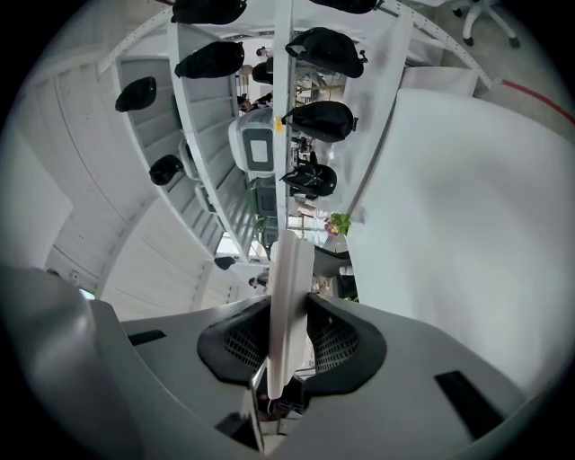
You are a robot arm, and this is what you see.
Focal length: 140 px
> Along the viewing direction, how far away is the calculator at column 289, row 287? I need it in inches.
3.6
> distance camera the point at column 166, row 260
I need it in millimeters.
1752
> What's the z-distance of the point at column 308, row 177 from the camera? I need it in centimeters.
61.2
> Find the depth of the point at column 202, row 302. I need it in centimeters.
235.1
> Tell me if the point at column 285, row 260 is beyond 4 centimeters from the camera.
Yes
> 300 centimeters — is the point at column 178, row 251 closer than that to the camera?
Yes
